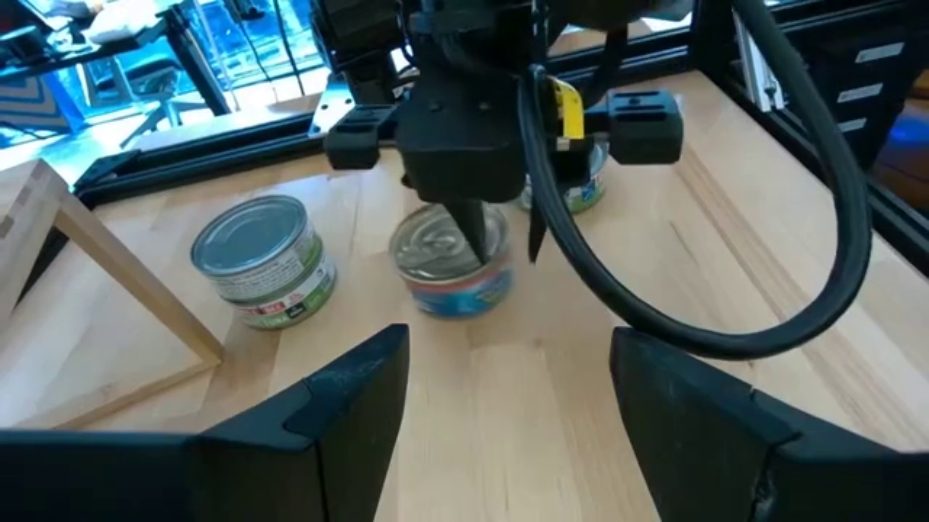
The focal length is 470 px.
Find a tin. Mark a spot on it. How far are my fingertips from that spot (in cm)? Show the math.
Where the fingertips would meet: at (512, 347), depth ≈ 11.0 cm
Tin: at (459, 287), depth ≈ 30.2 cm
Forward = object depth - fingertip depth = 30.2 - 11.0 = 19.2 cm
Right of the fingertips ≈ -1.6 cm
Down from the fingertips ≈ -0.5 cm
Total distance = √(forward² + right² + down²) = √(19.2² + (-1.6)² + (-0.5)²) = 19.3 cm
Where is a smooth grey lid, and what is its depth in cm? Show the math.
Location: (259, 226)
Edges: (194, 262), (303, 207)
Apparent span = √((303 - 194)² + (262 - 207)²) = 122 px
True span ≈ 8.3 cm
Distance from the camera = focal length × true span / apparent span = 470 × 8.3 / 122 = 32.0 cm
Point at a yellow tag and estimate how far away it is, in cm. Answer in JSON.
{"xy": [572, 118], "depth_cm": 18.8}
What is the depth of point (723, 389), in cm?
7.4
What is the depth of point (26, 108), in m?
2.830
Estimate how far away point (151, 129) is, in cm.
277.1
